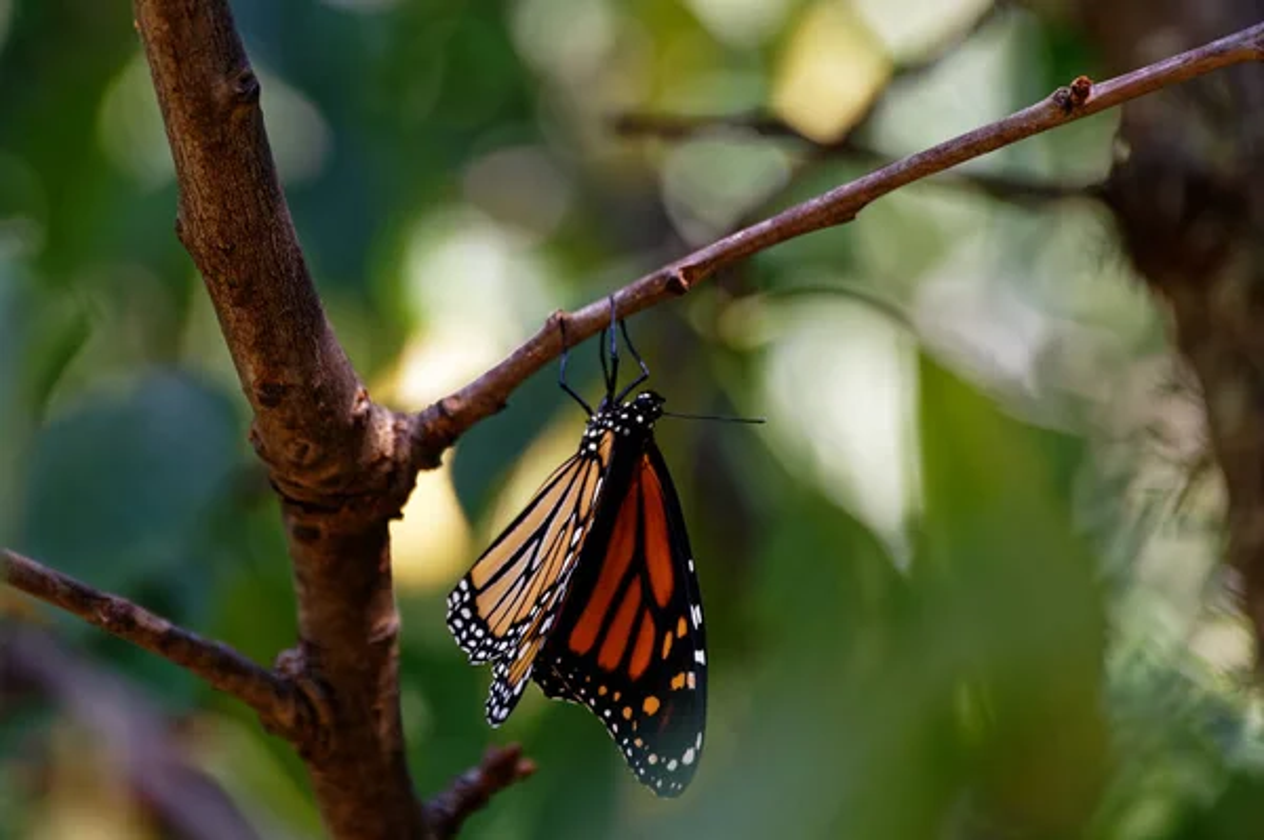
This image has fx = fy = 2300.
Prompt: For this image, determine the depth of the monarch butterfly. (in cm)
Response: Maybe 36.7 cm.

